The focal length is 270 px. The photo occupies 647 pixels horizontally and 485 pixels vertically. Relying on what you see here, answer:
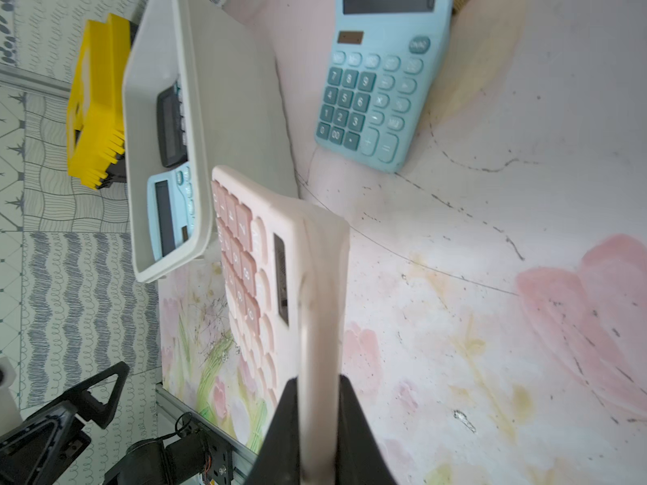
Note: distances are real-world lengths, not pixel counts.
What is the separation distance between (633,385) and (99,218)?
937 mm

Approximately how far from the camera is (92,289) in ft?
2.18

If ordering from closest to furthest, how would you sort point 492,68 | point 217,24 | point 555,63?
point 555,63, point 492,68, point 217,24

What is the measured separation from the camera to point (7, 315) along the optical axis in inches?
21.78

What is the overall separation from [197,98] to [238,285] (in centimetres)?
17.9

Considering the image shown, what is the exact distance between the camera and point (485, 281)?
0.21m

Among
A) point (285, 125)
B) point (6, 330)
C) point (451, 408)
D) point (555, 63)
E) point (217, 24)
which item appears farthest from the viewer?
point (6, 330)

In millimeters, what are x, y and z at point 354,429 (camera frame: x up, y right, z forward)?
(-44, 8, 70)

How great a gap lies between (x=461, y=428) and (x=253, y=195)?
245 mm

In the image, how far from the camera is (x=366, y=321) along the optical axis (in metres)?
0.29

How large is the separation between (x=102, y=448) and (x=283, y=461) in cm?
89.6

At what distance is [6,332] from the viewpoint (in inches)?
21.65

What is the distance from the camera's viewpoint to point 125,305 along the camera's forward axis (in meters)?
0.71

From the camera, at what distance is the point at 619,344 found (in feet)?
0.56

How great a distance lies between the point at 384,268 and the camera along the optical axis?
27.2 centimetres

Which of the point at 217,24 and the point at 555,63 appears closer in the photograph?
the point at 555,63

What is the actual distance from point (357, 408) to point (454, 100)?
23.4 centimetres

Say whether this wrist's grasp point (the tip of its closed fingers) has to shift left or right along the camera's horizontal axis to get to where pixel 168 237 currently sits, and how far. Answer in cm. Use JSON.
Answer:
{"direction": "left", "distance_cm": 19.8}

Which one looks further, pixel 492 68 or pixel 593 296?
pixel 492 68

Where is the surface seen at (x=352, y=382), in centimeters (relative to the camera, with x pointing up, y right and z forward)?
(-14.1, 3.1, 30.0)

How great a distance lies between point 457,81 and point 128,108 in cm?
43.0

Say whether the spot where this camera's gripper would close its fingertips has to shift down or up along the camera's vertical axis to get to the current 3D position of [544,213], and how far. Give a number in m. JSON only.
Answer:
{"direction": "up", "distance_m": 0.068}

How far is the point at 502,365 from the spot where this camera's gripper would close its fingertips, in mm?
180

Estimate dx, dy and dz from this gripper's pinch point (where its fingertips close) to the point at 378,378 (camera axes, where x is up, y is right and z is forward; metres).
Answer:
(-0.078, 0.057, 0.183)

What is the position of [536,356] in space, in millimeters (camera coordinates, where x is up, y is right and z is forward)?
(-74, 148, 196)

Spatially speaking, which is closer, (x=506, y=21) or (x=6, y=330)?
(x=506, y=21)

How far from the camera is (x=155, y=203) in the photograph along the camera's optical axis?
0.35 meters
